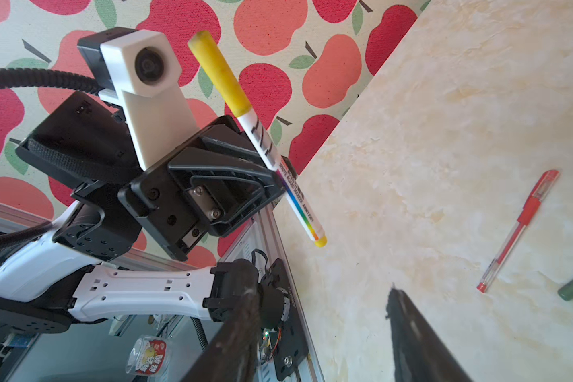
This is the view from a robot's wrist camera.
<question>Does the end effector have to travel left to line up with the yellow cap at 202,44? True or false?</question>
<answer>True.</answer>
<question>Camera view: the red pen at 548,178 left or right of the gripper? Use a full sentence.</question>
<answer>To reach the red pen at 548,178, the hand has to go right.</answer>
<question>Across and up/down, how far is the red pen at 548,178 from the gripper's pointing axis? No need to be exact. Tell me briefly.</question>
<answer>Go 0.26 m to the right and 0.07 m down.</answer>
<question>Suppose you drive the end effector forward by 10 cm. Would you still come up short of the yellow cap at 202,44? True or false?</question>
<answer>False.</answer>
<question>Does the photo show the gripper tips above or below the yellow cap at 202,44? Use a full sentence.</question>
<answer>The gripper tips appear below the yellow cap at 202,44 in the photo.</answer>
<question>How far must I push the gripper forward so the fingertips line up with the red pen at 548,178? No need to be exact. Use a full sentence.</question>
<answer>The red pen at 548,178 lies ahead of the gripper tips, along the gripper axis, by 0.20 m.</answer>
